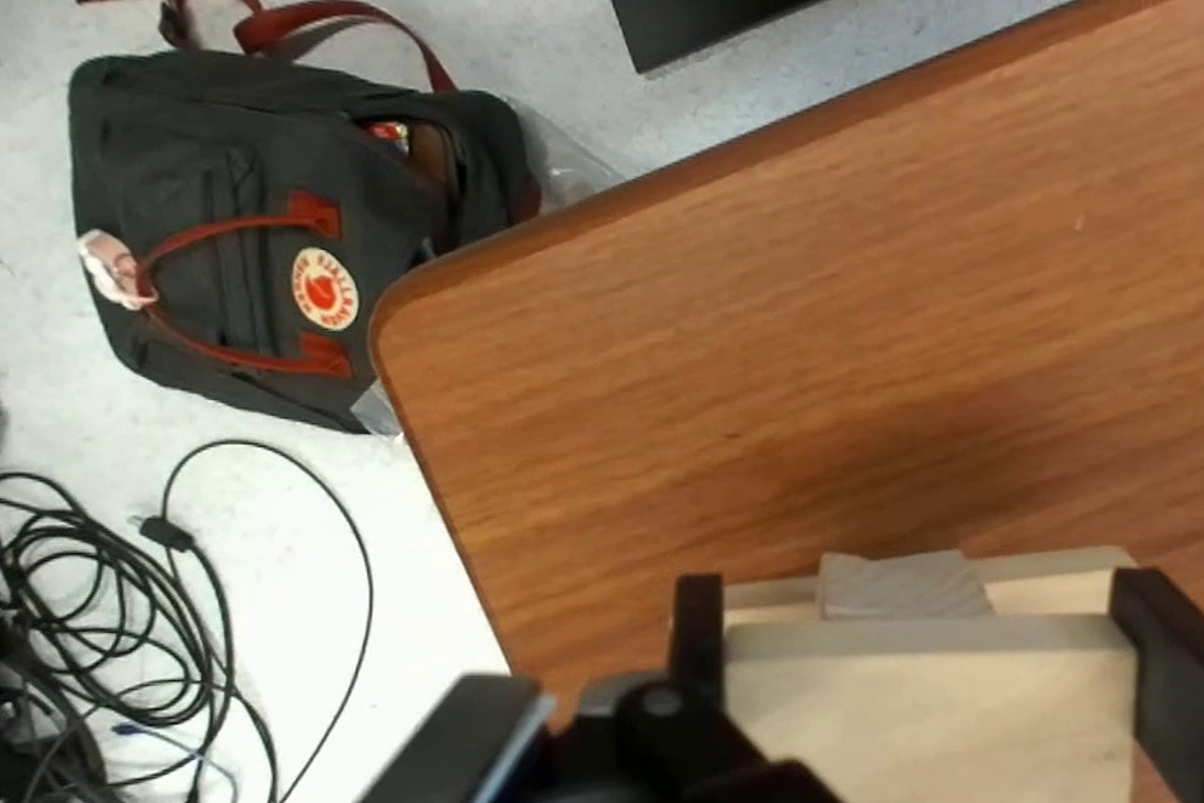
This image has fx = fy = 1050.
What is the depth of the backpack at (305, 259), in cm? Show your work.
True size ≈ 26.7 cm
Endpoints: (302, 68), (308, 422)
Size in the image = sqrt((308 - 302)^2 + (422 - 68)^2) = 354 px
Distance = focal length * true size / size in the image = 1050 * 26.7 / 354 = 79.2 cm
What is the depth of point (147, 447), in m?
0.992
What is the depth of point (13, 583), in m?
1.044
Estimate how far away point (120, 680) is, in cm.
106.2
